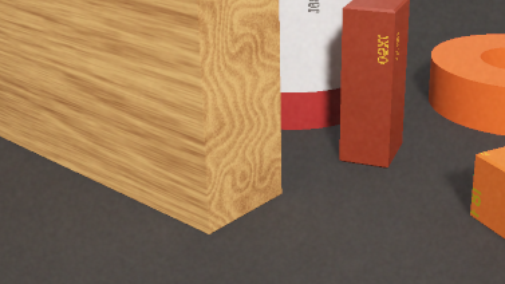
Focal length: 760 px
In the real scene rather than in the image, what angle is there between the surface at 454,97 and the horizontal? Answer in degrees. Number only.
90
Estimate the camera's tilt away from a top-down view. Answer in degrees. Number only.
66
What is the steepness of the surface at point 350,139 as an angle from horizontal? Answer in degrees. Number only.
90
